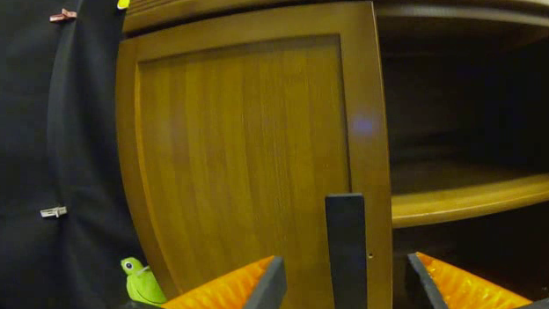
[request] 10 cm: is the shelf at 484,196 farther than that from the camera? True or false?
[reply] True.
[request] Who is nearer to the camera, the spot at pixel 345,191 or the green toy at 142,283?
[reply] The spot at pixel 345,191.
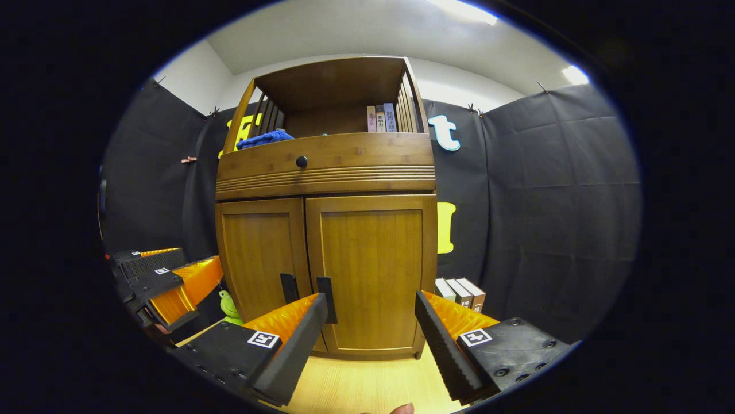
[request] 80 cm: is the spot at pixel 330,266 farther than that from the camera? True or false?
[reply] False.
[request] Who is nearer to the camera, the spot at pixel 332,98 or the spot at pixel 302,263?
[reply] The spot at pixel 302,263.
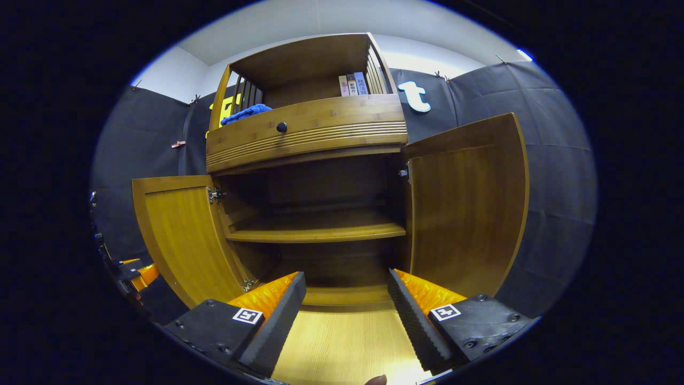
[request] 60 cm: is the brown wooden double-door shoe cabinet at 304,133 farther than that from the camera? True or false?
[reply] False.
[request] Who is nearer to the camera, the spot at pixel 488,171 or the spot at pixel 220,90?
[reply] The spot at pixel 488,171.
